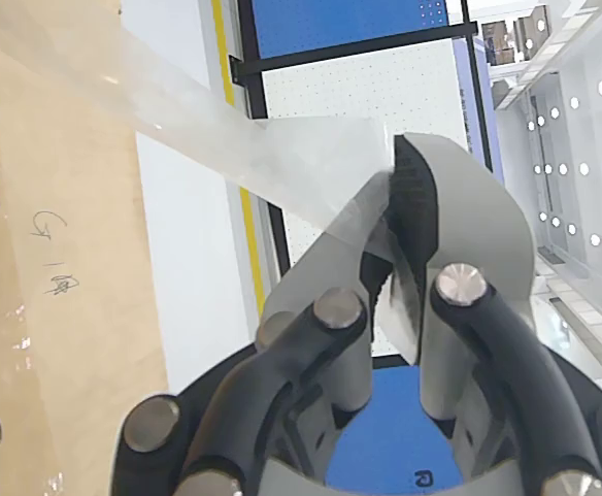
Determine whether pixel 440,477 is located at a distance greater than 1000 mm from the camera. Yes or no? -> Yes
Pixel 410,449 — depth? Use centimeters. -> 251.0 cm
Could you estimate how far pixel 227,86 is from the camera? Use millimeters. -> 2283 mm
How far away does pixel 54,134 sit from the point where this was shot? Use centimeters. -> 21.6 cm
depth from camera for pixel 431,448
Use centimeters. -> 248.3 cm
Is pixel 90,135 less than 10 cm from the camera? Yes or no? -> No
